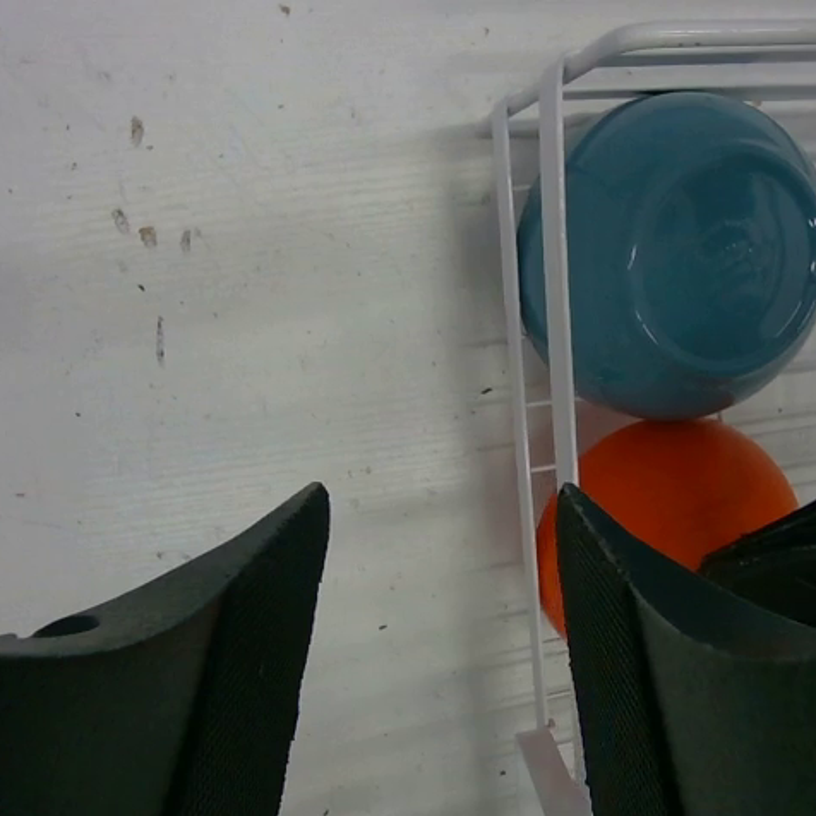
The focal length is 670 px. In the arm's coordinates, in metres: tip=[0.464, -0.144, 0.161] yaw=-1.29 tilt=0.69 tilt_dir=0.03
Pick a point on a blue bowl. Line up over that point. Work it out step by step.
Blue bowl: at (698, 215)
Going straight down, the gripper lands at: (380, 414)
Offset right in the picture ≈ 0.091 m
Offset up in the picture ≈ 0.076 m
Picture right, in the arm's axes = (cos(yaw), sin(yaw)) = (cos(-1.29), sin(-1.29)) = (0.277, -0.961)
Picture up, in the arm's axes = (-sin(yaw), cos(yaw)) = (0.961, 0.277)
Move = offset right * picture right + offset up * picture up = 0.091 * (0.277, -0.961) + 0.076 * (0.961, 0.277) = (0.098, -0.066) m
Goal = tip + move = (0.464, -0.144) + (0.098, -0.066) = (0.562, -0.210) m
Distance to move = sqrt(0.098^2 + (-0.066)^2) = 0.118 m
Already lined up (within 0.02 m)? 0.118 >= 0.02, so no
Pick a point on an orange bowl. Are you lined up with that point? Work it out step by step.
Orange bowl: at (688, 487)
Going straight down, the gripper lands at: (380, 414)
Offset right in the picture ≈ 0.102 m
Offset up in the picture ≈ -0.016 m
Picture right, in the arm's axes = (cos(yaw), sin(yaw)) = (cos(-1.29), sin(-1.29)) = (0.277, -0.961)
Picture up, in the arm's axes = (-sin(yaw), cos(yaw)) = (0.961, 0.277)
Move = offset right * picture right + offset up * picture up = 0.102 * (0.277, -0.961) + (-0.016) * (0.961, 0.277) = (0.013, -0.102) m
Goal = tip + move = (0.464, -0.144) + (0.013, -0.102) = (0.477, -0.246) m
Distance to move = sqrt(0.013^2 + (-0.102)^2) = 0.103 m
Lined up (within 0.02 m)? 0.103 >= 0.02, so no
